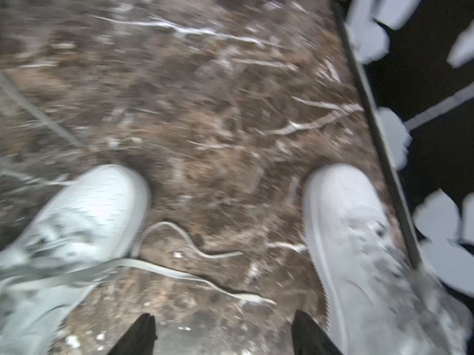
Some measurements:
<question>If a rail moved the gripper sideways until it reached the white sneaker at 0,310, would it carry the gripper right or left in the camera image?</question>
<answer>left</answer>
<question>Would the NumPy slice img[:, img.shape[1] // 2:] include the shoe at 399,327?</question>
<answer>yes</answer>
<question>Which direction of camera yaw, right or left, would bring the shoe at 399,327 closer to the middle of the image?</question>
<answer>right</answer>
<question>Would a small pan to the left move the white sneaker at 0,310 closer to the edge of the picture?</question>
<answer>no</answer>
